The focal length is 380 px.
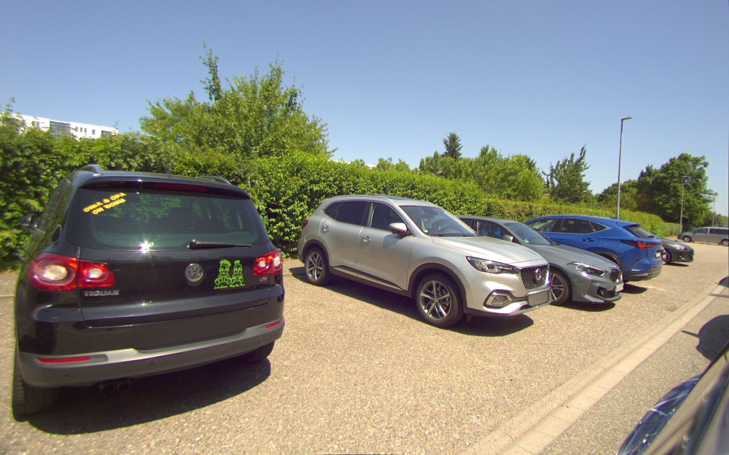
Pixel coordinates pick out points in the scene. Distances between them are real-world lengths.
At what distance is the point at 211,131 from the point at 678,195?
278 feet

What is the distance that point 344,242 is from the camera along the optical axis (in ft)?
20.8

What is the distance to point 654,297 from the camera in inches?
310

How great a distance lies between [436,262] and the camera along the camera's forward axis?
4.94 metres

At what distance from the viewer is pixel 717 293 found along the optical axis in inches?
359

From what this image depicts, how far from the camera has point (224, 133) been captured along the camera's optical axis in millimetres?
9124

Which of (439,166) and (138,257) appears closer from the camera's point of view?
(138,257)

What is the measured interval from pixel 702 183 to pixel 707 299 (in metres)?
81.1

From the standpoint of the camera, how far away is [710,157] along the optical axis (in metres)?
68.7

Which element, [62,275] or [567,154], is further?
[567,154]

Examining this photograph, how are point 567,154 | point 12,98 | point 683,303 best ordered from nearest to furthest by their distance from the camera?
point 12,98, point 683,303, point 567,154

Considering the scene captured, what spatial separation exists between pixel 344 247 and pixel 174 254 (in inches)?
157

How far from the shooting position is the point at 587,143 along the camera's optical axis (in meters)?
27.7

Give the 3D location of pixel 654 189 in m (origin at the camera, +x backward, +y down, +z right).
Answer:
(-72.03, -6.18, 56.28)

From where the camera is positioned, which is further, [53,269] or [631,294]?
[631,294]

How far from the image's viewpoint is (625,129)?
84.6 ft

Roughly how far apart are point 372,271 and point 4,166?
5929 millimetres

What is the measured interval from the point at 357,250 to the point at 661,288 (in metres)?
8.00

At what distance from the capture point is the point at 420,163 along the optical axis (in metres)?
21.2

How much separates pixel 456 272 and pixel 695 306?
592 centimetres

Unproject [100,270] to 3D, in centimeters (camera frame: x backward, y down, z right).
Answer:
(-222, 27, -152)

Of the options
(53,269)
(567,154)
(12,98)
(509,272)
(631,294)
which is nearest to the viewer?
(53,269)

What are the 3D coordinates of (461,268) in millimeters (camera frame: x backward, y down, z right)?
(-4652, 534, 1262)
